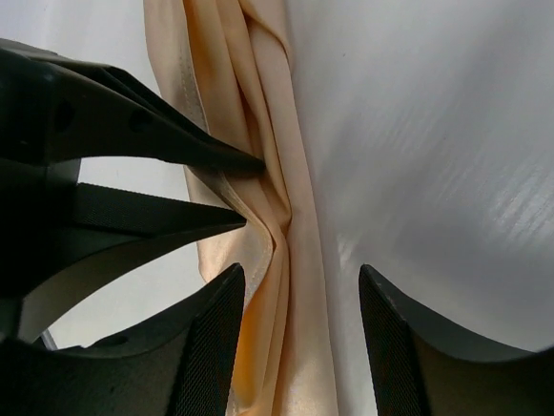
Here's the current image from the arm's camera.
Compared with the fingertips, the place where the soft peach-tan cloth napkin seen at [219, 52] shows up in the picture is higher.
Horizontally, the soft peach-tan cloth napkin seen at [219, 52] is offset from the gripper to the left.
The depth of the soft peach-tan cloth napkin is 17.2 centimeters.
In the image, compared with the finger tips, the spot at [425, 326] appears lower.
